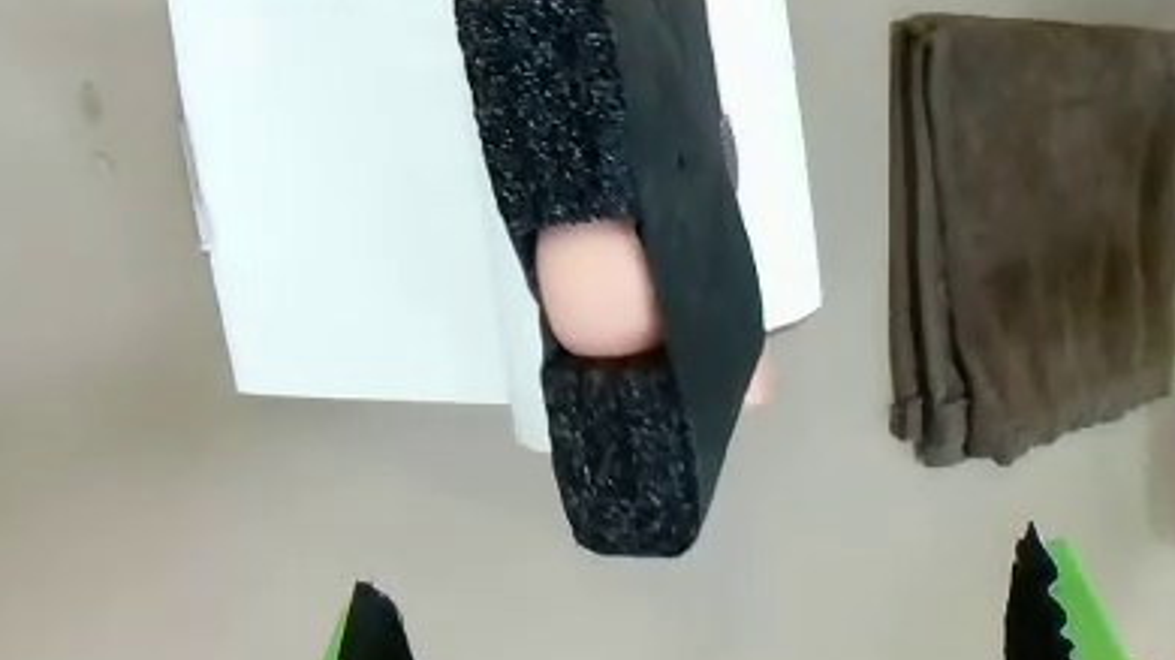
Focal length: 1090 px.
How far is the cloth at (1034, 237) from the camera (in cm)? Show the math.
True span ≈ 16.8 cm
Edge pixels: (1032, 448), (1037, 23)
Span in the image = √((1037 - 1032)² + (448 - 23)²) = 425 px
Depth = focal length × true span / span in the image = 1090 × 16.8 / 425 = 43.1 cm
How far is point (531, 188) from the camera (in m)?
0.137
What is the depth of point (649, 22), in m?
0.152
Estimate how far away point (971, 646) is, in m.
0.442
